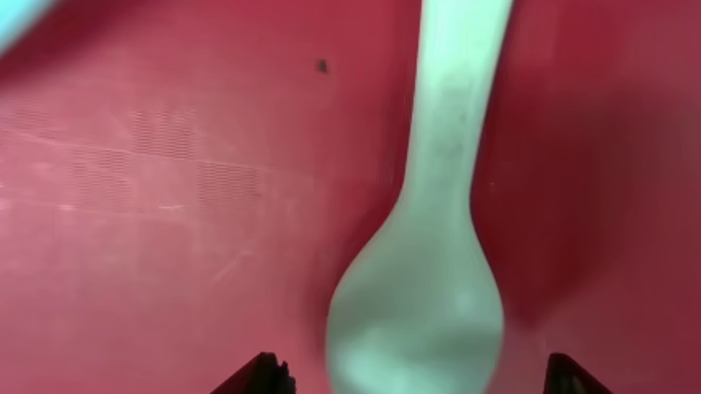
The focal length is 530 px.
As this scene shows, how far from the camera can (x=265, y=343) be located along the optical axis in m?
0.114

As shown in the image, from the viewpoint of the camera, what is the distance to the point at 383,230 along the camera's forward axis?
102 mm

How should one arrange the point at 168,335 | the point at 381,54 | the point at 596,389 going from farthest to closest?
the point at 168,335
the point at 381,54
the point at 596,389

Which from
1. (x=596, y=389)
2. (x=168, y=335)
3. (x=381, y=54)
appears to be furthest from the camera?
(x=168, y=335)

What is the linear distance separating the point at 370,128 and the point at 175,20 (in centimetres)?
3.9

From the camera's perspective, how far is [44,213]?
4.37 inches

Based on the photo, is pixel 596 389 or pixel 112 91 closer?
pixel 596 389

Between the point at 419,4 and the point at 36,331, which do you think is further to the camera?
the point at 36,331

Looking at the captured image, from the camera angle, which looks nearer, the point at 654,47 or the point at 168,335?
the point at 654,47

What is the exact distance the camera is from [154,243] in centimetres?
11.0

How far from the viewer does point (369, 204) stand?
0.103 m

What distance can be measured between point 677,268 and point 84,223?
12.0 cm

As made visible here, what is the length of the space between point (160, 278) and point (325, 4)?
2.51 inches

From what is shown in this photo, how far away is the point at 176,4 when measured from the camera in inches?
3.79

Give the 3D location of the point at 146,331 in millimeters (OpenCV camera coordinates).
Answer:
(-42, 28, 116)

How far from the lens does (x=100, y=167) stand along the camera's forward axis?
107mm

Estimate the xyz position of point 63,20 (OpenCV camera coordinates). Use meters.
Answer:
(-0.050, -0.032, 0.100)

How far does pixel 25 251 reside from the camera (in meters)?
0.114

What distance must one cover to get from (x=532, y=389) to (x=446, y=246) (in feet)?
0.136

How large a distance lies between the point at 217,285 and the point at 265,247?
0.044 ft

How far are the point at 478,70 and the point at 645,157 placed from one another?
3.7 centimetres

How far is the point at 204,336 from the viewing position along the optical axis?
0.378 ft

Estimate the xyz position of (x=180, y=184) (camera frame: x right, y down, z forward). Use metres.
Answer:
(-0.032, -0.002, 0.106)
